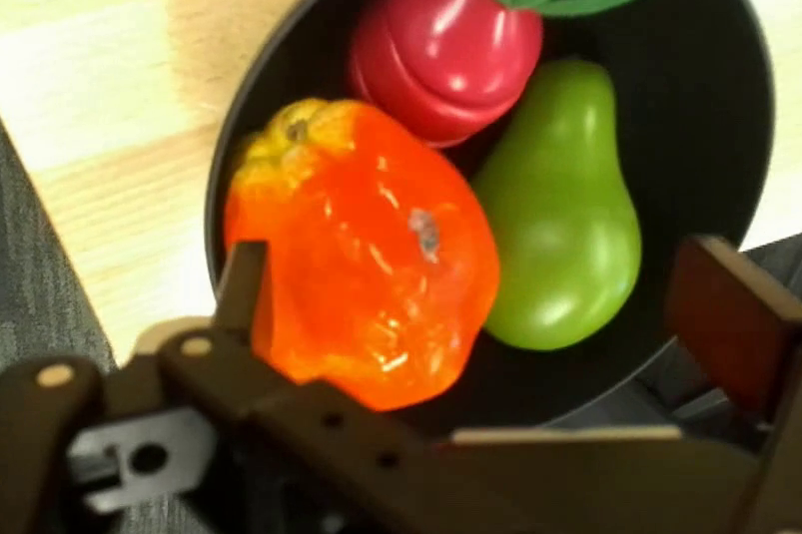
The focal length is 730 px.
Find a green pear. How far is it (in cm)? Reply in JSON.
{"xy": [565, 224], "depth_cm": 23.6}
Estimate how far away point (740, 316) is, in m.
0.134
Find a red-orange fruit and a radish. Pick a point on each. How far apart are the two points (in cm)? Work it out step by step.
Red-orange fruit: at (370, 254), depth ≈ 17.5 cm
Radish: at (455, 34), depth ≈ 19.6 cm
Gap across the image ≈ 6.3 cm
Depth gap = 19.6 - 17.5 = 2.1 cm
Total distance = sqrt(gap across the image^2 + depth gap^2) = sqrt(6.3^2 + 2.1^2) = 6.6 cm
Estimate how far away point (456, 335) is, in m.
0.186
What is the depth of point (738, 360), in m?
0.136
